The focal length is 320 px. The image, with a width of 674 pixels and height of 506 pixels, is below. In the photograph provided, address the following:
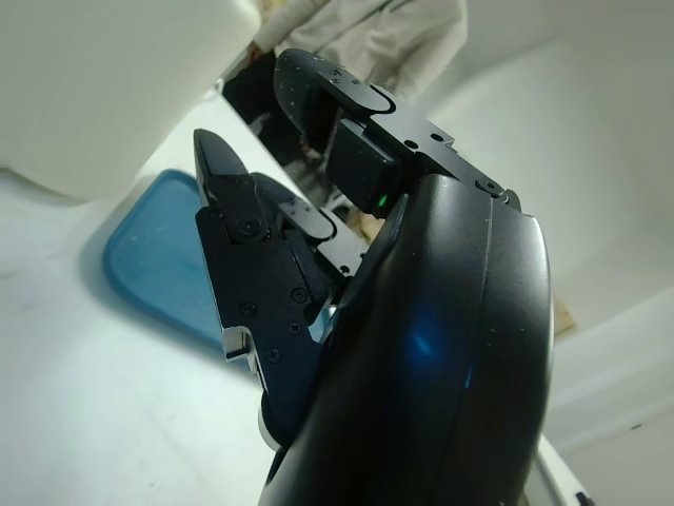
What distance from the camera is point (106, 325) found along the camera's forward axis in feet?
0.591

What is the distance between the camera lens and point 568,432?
2.629 m

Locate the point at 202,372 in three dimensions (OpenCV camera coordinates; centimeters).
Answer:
(-8.3, 8.5, 21.4)

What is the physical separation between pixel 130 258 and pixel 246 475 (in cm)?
15.9

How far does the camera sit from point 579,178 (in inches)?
121.18

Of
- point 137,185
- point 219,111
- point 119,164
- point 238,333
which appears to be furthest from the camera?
point 219,111

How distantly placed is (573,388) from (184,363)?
3.542 meters

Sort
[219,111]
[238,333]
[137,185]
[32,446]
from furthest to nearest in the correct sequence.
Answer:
1. [219,111]
2. [137,185]
3. [32,446]
4. [238,333]

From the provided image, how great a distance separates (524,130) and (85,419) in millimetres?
3857

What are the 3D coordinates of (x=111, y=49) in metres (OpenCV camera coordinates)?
(-0.106, -0.099, 0.155)

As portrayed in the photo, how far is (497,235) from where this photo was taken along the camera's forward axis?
65 mm

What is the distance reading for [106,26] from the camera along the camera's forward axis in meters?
0.149

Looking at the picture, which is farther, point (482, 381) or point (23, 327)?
point (23, 327)

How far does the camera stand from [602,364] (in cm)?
266.3

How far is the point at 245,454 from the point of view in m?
0.207

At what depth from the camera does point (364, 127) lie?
9.4cm

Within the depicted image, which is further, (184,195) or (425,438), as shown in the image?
(184,195)

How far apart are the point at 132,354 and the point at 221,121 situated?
0.433 m

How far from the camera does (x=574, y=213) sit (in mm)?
3153

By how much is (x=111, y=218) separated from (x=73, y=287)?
6.4 centimetres

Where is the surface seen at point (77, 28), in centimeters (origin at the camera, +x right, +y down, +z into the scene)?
(-11.7, -10.3, 14.6)

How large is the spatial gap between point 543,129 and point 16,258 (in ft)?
12.786

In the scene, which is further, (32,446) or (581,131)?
(581,131)
